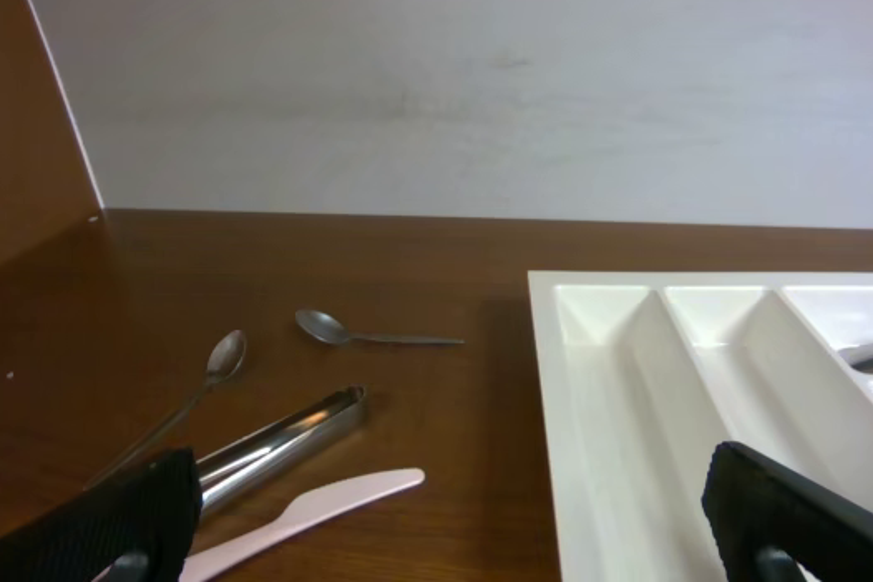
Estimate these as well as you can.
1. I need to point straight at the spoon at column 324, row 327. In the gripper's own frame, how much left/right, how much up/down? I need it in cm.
left 10.3; down 14.3
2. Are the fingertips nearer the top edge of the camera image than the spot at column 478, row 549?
yes
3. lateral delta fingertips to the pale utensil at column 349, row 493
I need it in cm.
left 5.8
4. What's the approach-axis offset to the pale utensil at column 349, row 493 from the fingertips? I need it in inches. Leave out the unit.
5.7
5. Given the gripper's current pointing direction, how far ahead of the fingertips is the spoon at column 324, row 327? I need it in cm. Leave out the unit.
29.3
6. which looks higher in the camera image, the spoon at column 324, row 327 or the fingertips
the spoon at column 324, row 327
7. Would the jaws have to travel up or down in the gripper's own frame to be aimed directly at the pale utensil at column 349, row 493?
down
